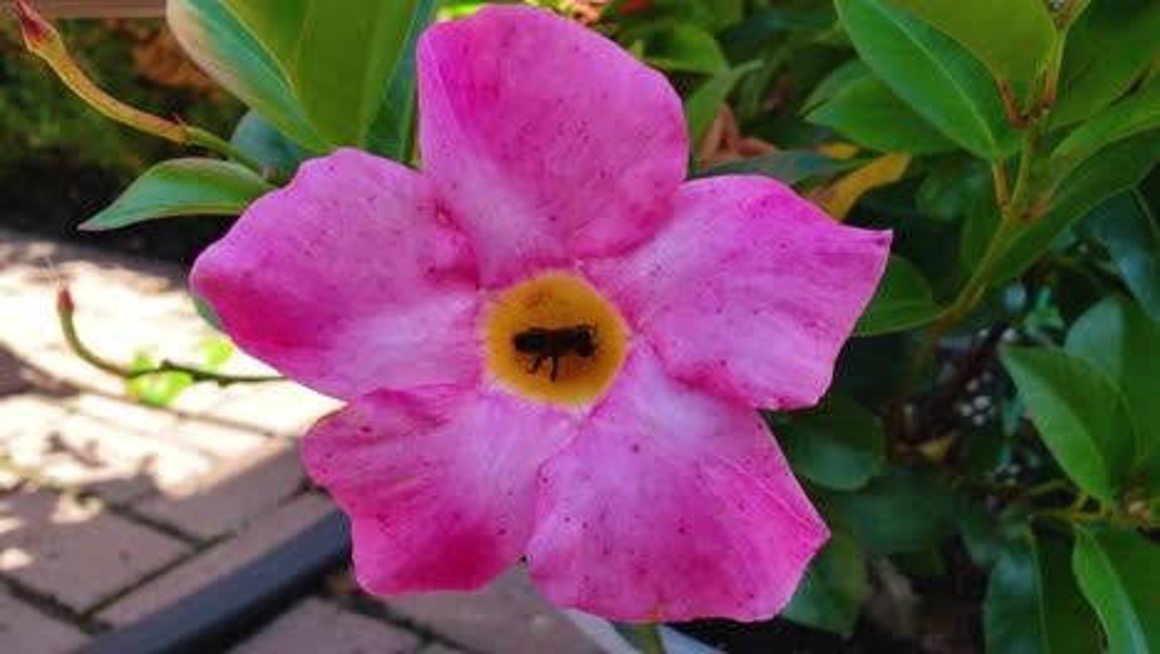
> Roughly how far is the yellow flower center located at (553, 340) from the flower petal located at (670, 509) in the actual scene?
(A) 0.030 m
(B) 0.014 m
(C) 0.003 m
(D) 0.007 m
A
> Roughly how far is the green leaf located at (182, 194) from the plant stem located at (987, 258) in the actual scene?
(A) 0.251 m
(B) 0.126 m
B
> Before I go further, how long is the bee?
0.010 m.
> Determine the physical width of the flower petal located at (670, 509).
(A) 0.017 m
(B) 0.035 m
B
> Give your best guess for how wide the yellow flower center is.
0.019 m.
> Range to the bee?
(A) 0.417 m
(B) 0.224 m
B
